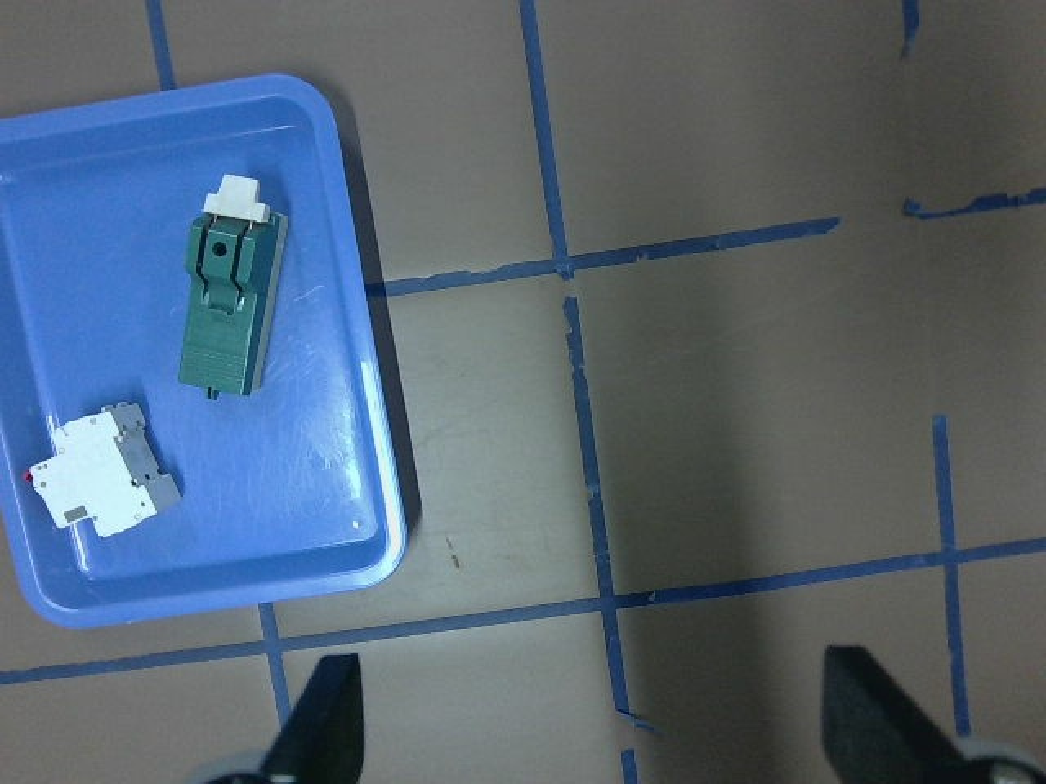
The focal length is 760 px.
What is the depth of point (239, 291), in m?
0.47
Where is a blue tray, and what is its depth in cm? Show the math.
Location: (288, 513)
Endpoints: (134, 99), (217, 606)
Size in pixels = √((217 - 134)² + (606 - 99)²) = 514 px
True size ≈ 33.3 cm
Distance = focal length · true size / size in pixels = 760 · 33.3 / 514 = 49.2 cm
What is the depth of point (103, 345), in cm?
51.3
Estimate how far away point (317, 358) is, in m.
0.51
